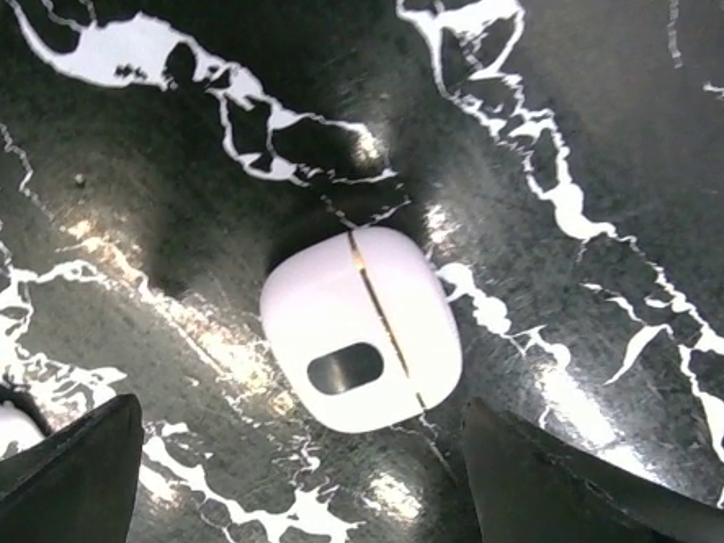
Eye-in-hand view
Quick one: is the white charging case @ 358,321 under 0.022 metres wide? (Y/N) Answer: N
